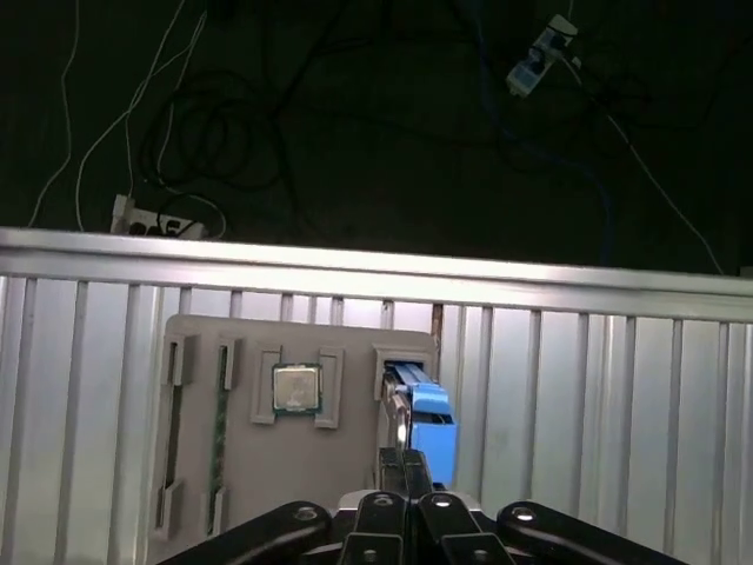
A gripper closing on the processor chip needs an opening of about 3.5 centimeters.
